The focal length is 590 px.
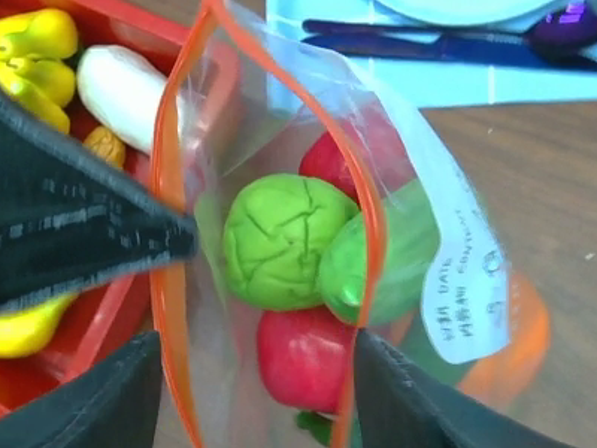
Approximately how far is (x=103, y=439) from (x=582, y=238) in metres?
0.376

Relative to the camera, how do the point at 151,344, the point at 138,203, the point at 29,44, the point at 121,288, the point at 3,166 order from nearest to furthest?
the point at 151,344, the point at 3,166, the point at 138,203, the point at 121,288, the point at 29,44

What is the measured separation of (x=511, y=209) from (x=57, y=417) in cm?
37.3

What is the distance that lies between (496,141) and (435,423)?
1.178ft

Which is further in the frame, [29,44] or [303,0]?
[303,0]

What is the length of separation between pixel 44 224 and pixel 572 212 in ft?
1.116

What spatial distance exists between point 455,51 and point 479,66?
2.0cm

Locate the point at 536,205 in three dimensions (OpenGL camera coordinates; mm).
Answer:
(159, 12, -405)

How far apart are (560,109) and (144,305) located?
1.057 ft

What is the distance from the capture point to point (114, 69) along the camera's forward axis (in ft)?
1.392

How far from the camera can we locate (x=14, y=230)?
0.582ft

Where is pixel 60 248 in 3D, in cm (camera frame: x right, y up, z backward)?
(-7.8, -0.8, -18.7)

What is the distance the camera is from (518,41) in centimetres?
42.4

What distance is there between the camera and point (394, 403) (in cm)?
10.3

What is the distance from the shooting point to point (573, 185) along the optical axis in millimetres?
403

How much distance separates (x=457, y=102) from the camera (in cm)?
42.6

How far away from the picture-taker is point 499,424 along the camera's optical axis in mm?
91

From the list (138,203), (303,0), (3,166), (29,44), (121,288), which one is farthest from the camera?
(303,0)

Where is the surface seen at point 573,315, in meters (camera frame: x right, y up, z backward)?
(0.179, -0.060, -0.388)

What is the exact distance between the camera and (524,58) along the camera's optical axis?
42.1 cm

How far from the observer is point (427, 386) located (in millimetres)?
107

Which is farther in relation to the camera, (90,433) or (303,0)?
(303,0)
